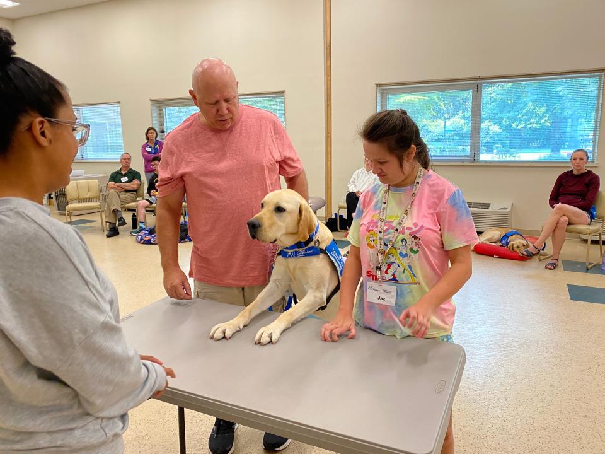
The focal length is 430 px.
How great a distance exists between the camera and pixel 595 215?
510cm

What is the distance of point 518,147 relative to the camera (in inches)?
251

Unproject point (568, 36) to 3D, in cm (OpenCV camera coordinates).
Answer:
(360, -257, 578)

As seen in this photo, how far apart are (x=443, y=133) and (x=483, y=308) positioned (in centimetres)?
391

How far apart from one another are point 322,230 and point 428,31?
19.0 ft

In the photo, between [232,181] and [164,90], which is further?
[164,90]

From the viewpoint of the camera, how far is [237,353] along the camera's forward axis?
1.30m

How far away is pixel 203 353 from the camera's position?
1306 millimetres

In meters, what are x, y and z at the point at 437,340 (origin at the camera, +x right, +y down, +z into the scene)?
(0.42, 0.35, 1.32)

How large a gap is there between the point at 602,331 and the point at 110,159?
388 inches

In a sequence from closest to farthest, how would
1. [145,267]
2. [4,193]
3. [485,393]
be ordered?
[4,193] → [485,393] → [145,267]

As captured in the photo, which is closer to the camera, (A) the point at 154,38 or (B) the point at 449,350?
(B) the point at 449,350

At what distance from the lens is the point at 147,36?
8797 millimetres

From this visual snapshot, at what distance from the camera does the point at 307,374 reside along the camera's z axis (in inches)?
45.6

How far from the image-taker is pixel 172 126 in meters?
9.23

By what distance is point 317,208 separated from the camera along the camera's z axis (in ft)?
20.2

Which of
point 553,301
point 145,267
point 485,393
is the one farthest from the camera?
point 145,267

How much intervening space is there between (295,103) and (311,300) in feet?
21.2

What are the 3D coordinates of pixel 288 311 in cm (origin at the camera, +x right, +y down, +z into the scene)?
(-5, 30, 151)

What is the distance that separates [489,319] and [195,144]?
2.77 m

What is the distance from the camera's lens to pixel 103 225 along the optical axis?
24.0 ft

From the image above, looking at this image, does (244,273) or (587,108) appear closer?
(244,273)

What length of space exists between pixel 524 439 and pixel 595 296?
2.45 meters
